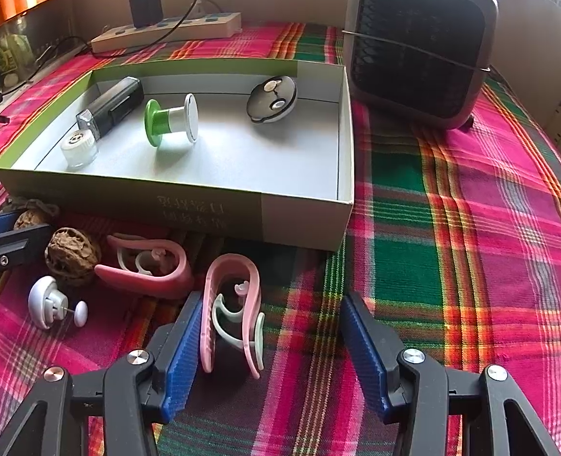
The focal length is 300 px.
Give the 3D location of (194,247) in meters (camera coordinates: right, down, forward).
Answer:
(-0.042, 0.010, 0.144)

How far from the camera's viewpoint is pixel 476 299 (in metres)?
0.126

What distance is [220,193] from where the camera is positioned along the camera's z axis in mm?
121

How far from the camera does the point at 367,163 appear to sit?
0.186 metres

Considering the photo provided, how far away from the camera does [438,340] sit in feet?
0.378

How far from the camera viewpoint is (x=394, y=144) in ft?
0.651

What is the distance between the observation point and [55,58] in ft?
1.303

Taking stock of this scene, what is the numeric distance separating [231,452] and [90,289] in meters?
0.102

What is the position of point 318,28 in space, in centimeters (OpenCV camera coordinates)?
(6.3, -31.9, 39.9)

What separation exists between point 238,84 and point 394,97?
4.97 inches

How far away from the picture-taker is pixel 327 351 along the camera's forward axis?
0.375 ft

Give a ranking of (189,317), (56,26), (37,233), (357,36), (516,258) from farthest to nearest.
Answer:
(56,26) > (357,36) > (516,258) > (37,233) > (189,317)

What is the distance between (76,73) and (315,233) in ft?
1.405

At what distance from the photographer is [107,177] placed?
123 millimetres

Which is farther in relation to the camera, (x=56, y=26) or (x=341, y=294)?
(x=56, y=26)

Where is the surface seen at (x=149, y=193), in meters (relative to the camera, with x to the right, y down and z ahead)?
(-0.061, -0.016, 0.129)

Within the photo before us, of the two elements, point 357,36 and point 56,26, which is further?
point 56,26

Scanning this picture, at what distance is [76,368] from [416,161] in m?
0.232

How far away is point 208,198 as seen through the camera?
0.411ft

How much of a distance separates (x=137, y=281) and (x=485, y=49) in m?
0.255

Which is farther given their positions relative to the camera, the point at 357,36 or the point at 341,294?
the point at 357,36

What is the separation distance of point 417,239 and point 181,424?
143 mm

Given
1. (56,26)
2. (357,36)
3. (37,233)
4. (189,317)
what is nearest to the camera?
(189,317)
